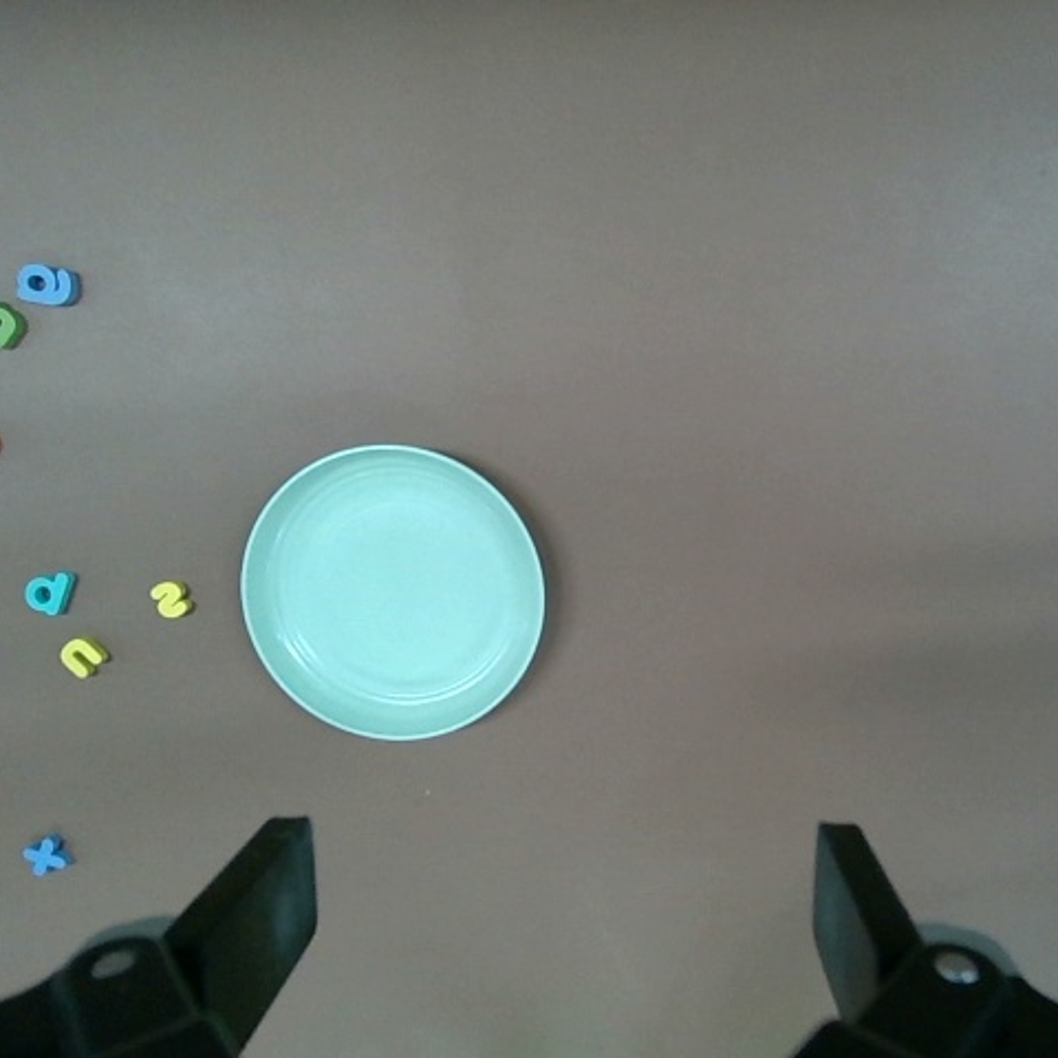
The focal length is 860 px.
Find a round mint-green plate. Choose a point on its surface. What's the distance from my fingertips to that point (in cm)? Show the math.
Where the fingertips would meet: at (573, 843), depth: about 16.4 cm
Round mint-green plate: at (391, 567), depth: about 57.6 cm
Ahead = object depth - fingertip depth = 57.6 - 16.4 = 41.2 cm
Right of the fingertips: about -15.0 cm
Down from the fingertips: about -3.6 cm
Distance = sqrt(ahead^2 + right^2 + down^2) = sqrt(41.2^2 + (-15.0)^2 + (-3.6)^2) = 44.0 cm
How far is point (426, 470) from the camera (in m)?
0.56
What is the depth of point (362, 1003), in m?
0.64
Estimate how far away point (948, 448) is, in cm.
56.8
